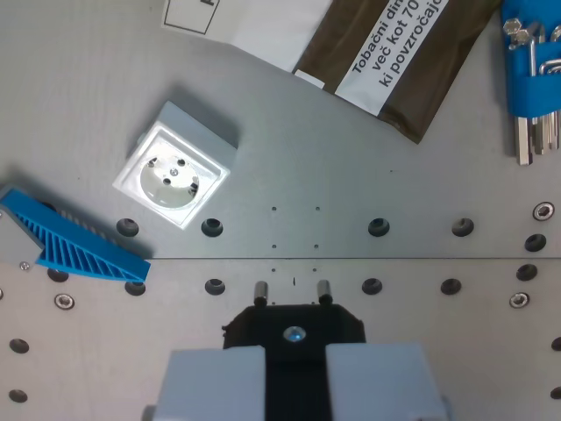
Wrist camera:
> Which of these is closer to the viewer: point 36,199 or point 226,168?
Point 226,168.
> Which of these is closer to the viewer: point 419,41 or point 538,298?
Point 419,41.
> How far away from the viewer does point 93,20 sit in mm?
371 mm.
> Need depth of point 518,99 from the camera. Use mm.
385 mm.
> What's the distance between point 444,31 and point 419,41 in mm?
17 mm.
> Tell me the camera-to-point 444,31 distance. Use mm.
355 mm.
